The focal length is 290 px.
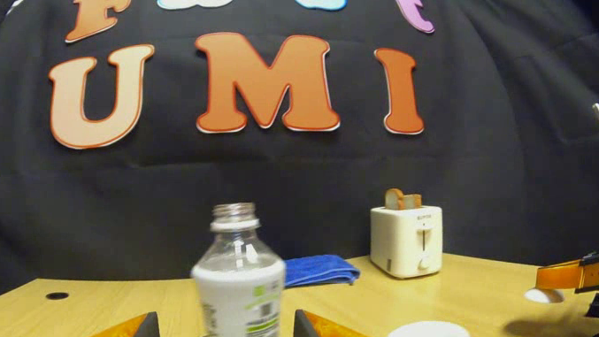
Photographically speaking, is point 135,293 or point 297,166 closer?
point 135,293

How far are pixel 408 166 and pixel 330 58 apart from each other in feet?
1.484

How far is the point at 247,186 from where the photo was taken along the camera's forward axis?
2.414 ft

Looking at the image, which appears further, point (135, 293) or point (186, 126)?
point (186, 126)

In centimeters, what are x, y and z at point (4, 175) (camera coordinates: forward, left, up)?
(49.3, 84.9, 0.7)

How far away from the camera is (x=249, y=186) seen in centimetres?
73.7

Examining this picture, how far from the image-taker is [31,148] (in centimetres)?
54.7

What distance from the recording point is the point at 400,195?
0.723 m

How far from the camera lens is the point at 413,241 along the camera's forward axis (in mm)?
579

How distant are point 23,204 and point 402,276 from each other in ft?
3.414

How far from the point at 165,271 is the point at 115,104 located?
21.68 inches

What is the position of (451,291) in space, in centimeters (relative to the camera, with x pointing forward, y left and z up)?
(46.7, -33.0, -26.0)

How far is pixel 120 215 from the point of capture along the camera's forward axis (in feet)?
2.053

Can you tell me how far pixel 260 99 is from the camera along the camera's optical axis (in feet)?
2.429

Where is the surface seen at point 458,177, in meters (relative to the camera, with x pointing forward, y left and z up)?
(0.944, -0.606, -0.019)

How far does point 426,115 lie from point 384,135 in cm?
22.0

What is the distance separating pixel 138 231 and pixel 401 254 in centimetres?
66.6

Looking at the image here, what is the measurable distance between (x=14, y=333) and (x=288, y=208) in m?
0.720

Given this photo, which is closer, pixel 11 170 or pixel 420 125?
pixel 11 170

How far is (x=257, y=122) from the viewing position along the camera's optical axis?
0.741 m

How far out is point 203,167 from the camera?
0.705 m
